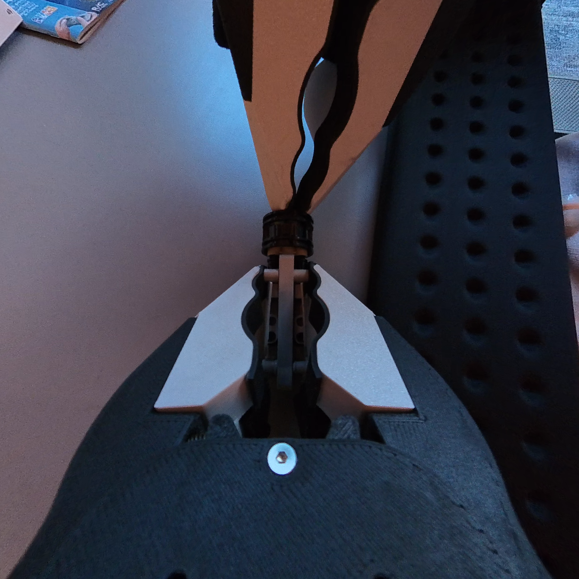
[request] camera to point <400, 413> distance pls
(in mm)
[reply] 62 mm from the camera.
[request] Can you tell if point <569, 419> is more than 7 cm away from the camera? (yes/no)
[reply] yes
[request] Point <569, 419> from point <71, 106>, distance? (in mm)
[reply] ~386 mm
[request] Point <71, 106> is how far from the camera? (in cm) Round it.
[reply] Approximately 20 cm.
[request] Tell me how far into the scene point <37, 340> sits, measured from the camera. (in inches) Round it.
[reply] Close to 6 in.
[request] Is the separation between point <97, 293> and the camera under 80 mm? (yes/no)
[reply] no
